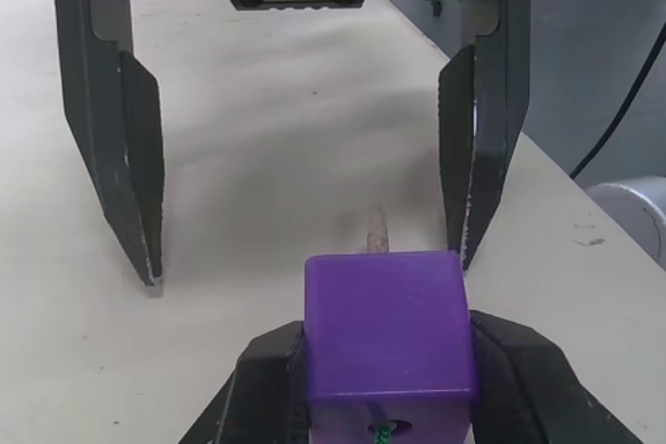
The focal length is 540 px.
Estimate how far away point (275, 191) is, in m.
0.145
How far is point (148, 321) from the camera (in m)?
0.122
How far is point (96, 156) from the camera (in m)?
0.112
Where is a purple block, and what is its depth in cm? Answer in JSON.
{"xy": [387, 320], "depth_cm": 9.0}
